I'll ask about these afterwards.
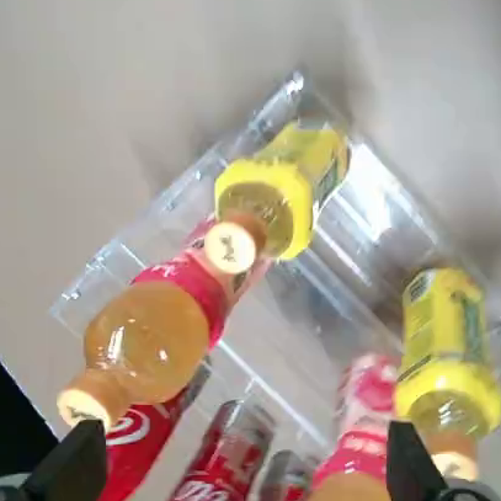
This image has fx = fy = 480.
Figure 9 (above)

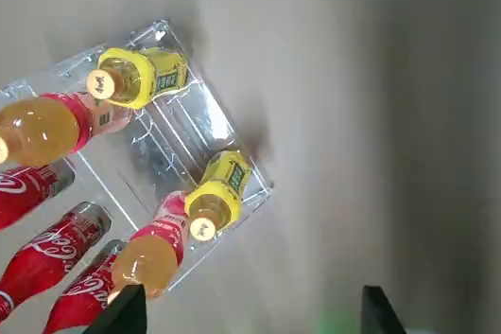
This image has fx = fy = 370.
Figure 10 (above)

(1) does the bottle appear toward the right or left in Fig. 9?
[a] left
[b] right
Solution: a
